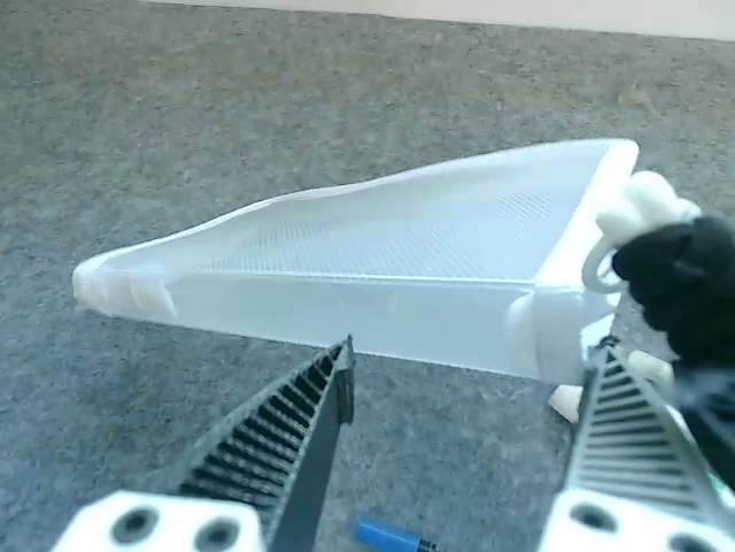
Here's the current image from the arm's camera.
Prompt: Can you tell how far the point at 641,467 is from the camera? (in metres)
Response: 0.081 metres

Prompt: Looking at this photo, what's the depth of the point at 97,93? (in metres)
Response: 0.412 metres

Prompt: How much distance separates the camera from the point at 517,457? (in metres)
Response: 0.231 metres

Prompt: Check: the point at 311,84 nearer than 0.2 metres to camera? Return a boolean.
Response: False

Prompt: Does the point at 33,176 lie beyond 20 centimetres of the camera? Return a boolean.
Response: True

